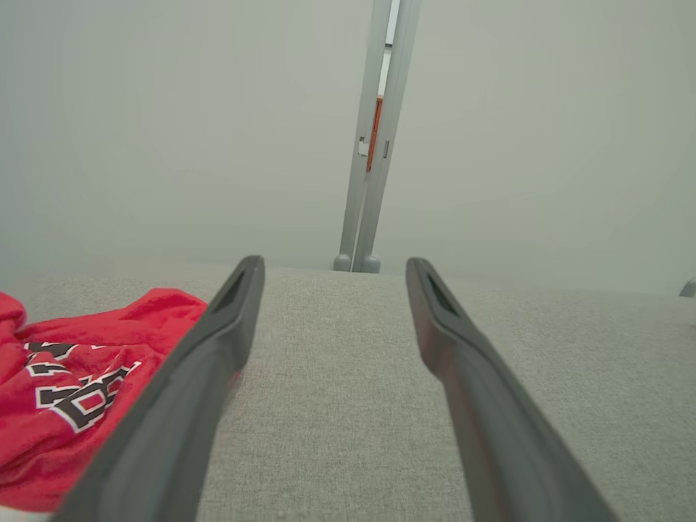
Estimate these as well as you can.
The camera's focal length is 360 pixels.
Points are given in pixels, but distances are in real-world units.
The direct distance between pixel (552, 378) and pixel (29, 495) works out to 39 cm.
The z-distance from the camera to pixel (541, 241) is 88 cm.
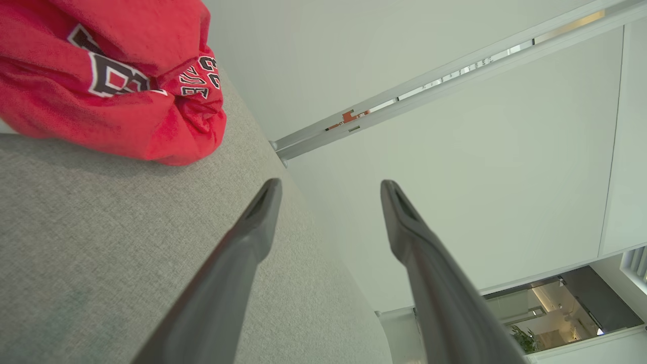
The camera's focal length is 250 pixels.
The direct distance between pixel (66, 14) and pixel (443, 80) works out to 74 cm.
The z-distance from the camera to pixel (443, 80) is 67 cm.
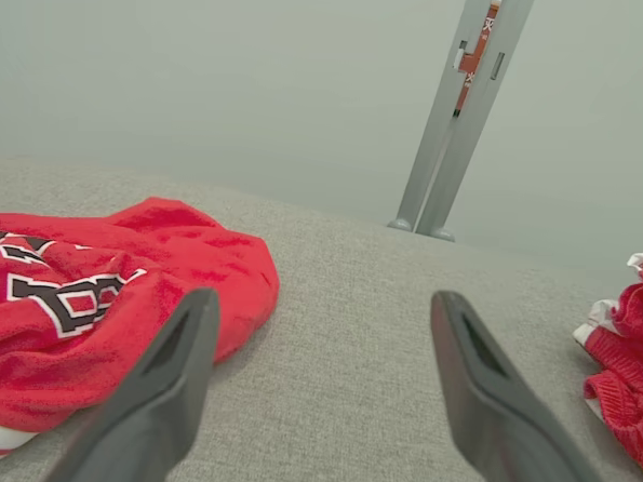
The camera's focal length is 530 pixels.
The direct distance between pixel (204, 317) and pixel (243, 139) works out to 70 cm.
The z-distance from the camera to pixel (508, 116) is 75 cm.
